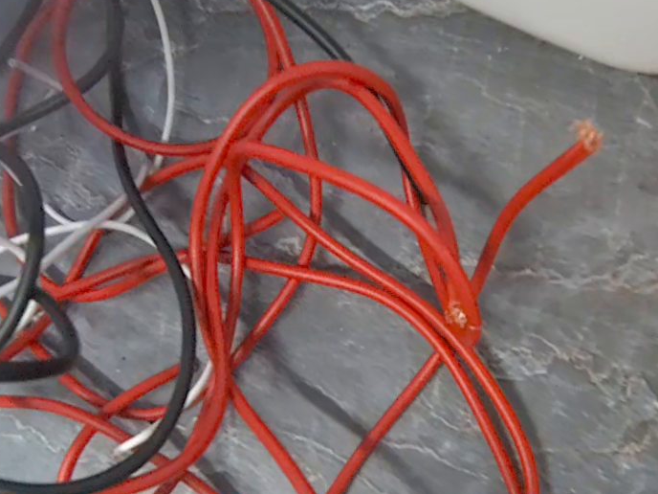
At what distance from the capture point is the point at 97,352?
0.184 metres

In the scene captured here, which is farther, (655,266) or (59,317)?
(59,317)

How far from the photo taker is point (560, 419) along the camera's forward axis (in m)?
0.145

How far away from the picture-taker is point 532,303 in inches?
6.13

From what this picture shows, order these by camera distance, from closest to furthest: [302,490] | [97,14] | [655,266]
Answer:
[302,490]
[655,266]
[97,14]

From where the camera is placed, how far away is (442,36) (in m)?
0.185

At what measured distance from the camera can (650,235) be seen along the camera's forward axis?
0.153m

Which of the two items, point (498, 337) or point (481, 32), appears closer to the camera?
point (498, 337)

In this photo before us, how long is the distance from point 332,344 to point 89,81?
11.1 cm

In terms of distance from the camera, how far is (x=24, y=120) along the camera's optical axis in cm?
21.4

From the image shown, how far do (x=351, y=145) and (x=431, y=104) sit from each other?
2.4 centimetres

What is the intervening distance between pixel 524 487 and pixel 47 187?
0.160 m

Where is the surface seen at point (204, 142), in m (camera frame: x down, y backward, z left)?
(-0.026, -0.189, 0.034)

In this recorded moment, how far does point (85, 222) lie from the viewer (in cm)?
19.8

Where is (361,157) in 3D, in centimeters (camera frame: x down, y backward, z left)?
(-2.2, -18.0, -1.0)

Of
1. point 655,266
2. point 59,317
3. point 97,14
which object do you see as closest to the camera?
point 655,266

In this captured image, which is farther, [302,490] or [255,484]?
[255,484]

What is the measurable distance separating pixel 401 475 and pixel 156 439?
59 millimetres

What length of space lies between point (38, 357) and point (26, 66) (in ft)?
0.299

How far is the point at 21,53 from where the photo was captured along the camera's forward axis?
0.734ft

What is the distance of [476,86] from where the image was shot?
178 mm

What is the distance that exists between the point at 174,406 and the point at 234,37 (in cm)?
11.2

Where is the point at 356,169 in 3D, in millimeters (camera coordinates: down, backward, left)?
(-18, -180, -8)
